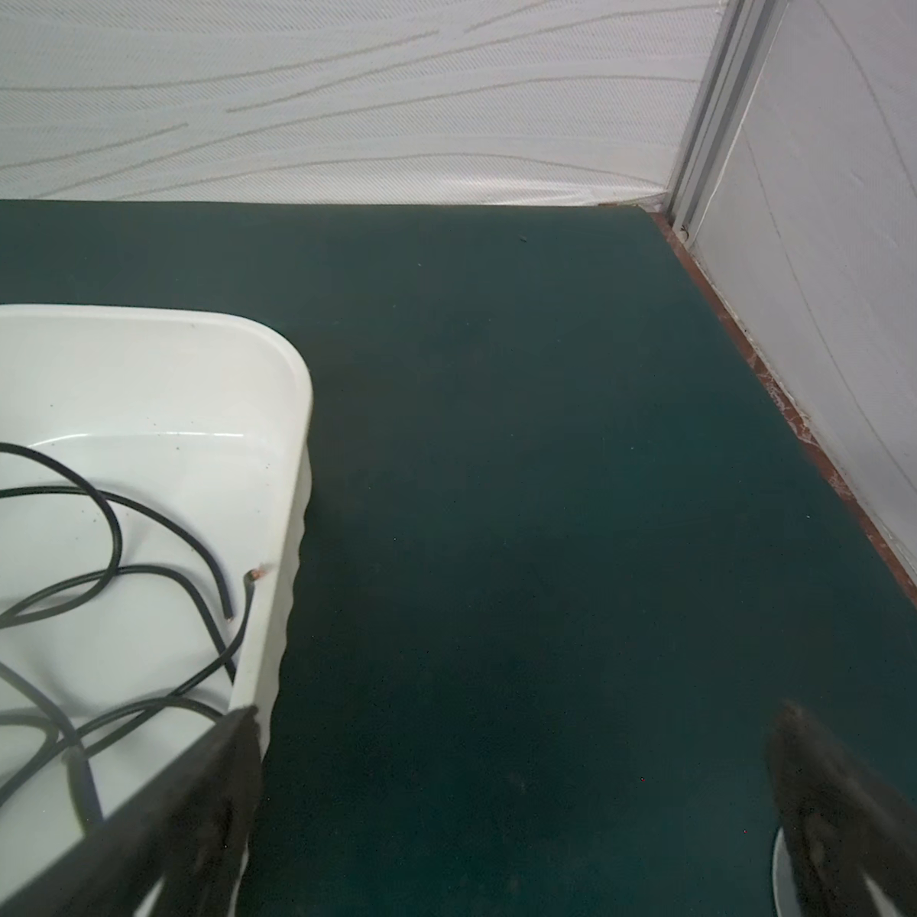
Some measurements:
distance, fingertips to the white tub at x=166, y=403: 10 in
